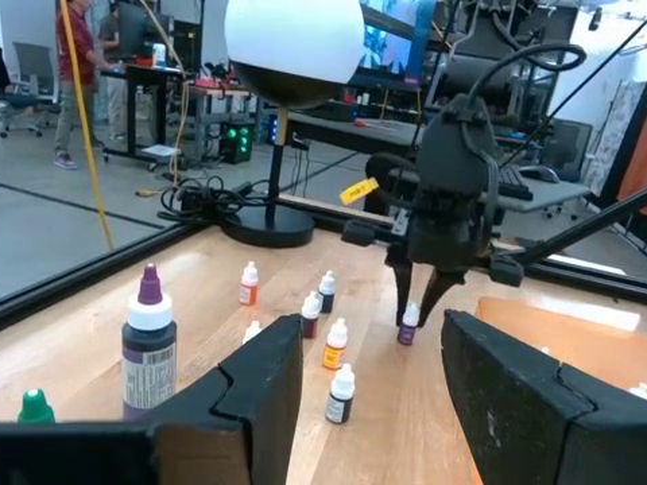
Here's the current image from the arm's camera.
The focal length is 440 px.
Of point (613, 30) and point (200, 243), which is a longer way from the camera?
1. point (613, 30)
2. point (200, 243)
1.
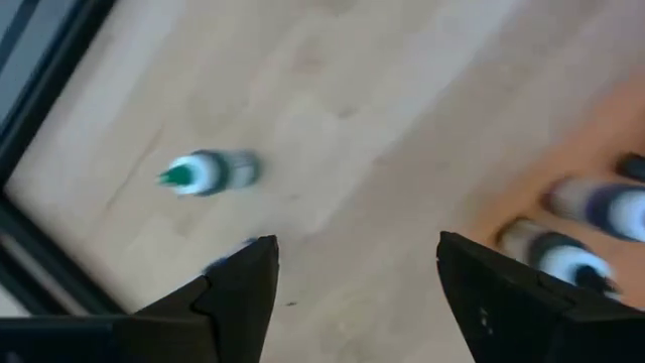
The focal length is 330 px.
Of point (582, 113) and point (69, 34), which is a longer way from the camera?
1. point (582, 113)
2. point (69, 34)
2.
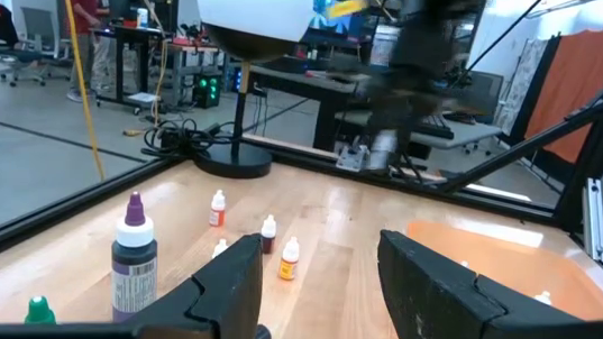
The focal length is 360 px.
Of point (147, 253) and point (179, 79), which is a longer way from the camera?
1. point (179, 79)
2. point (147, 253)
1.
